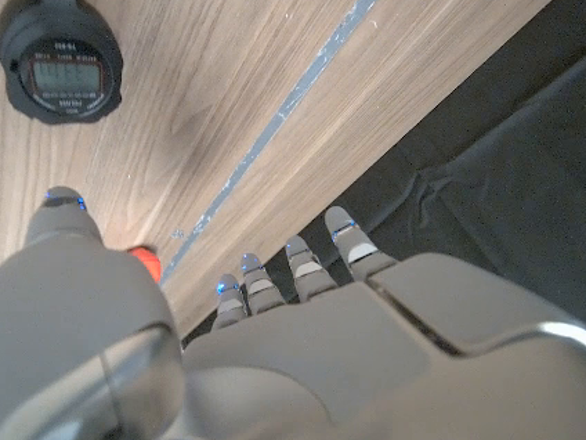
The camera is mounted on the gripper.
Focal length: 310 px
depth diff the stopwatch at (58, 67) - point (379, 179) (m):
-0.37
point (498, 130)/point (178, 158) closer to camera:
point (178, 158)
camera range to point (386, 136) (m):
0.47
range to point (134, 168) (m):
0.25
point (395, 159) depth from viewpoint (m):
0.50
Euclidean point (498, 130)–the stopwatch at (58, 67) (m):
0.46
